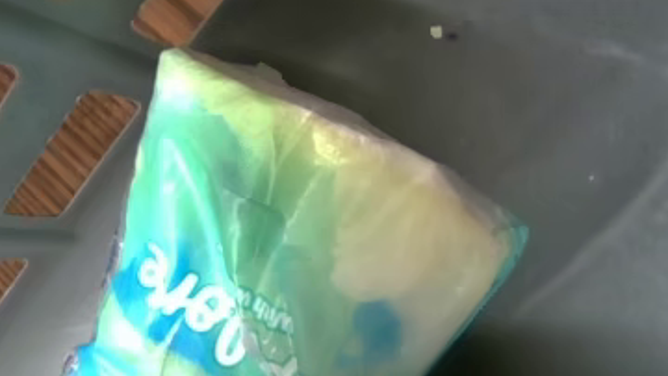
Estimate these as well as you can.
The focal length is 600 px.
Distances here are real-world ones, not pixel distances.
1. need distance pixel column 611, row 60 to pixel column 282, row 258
5.8 cm.
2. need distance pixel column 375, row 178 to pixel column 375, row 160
0.2 cm.
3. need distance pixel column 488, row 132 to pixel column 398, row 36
2.2 cm.
